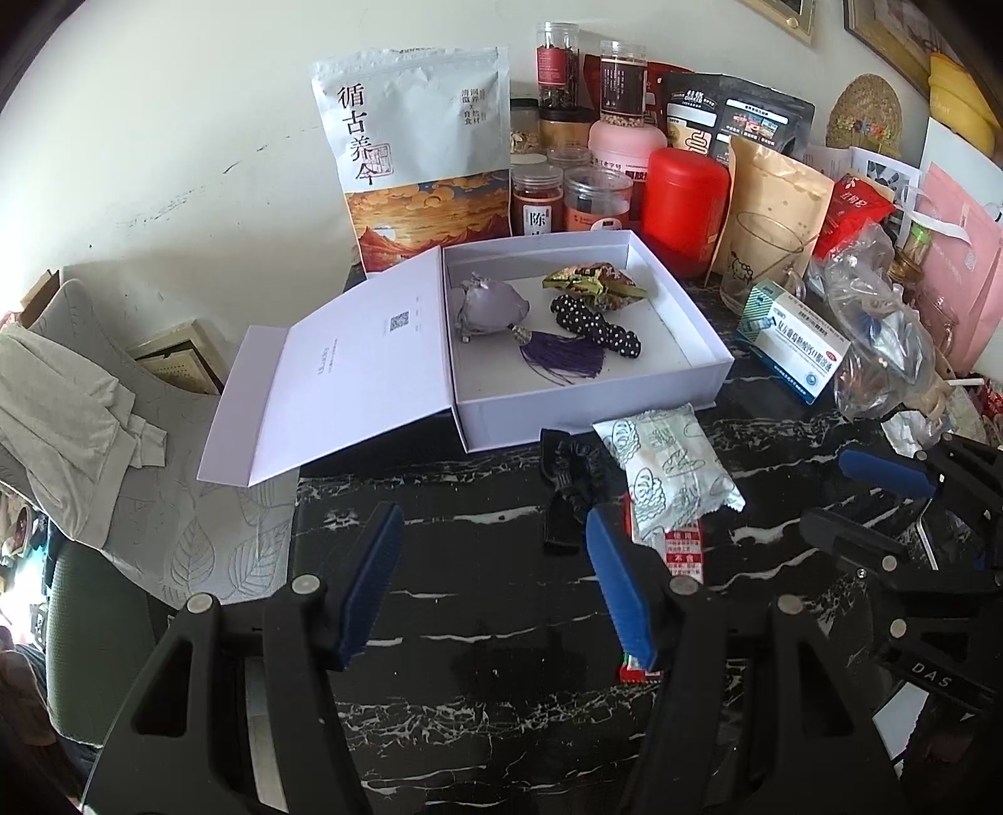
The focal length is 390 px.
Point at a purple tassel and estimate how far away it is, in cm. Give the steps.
Location: (565, 355)
Edges: (522, 351), (602, 367)
Apparent span = √((602 − 522)² + (367 − 351)²) = 82 px
True span ≈ 7.6 cm
Distance from the camera = focal length × true span ÷ apparent span = 390 × 7.6 ÷ 82 = 36.1 cm
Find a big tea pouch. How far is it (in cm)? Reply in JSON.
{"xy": [420, 150], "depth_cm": 32.4}
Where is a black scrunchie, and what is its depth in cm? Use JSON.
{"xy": [570, 483], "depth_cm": 26.9}
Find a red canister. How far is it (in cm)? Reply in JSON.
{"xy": [686, 207], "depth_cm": 36.1}
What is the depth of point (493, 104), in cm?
30.4
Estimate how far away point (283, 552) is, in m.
0.54
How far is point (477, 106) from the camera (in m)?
0.30
